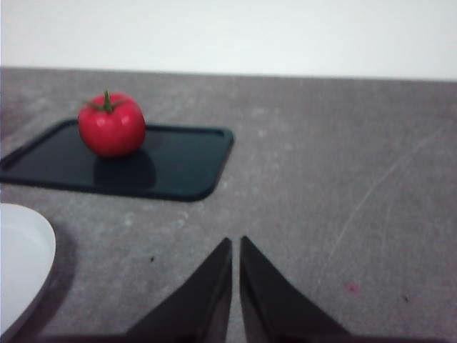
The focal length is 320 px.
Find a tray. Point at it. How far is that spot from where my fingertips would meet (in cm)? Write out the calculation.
Where the fingertips would meet: pixel (236, 247), depth ≈ 12.3 cm
Tray: pixel (178, 161), depth ≈ 39.4 cm
Ahead = object depth − fingertip depth = 39.4 − 12.3 = 27.1 cm
Right of the fingertips ≈ -7.0 cm
Down from the fingertips ≈ -4.0 cm
Straight-line distance = √(ahead² + right² + down²) = √(27.1² + (-7.0)² + (-4.0)²) = 28.3 cm
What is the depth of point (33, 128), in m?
0.488
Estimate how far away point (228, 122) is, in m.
0.493
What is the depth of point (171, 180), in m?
0.360
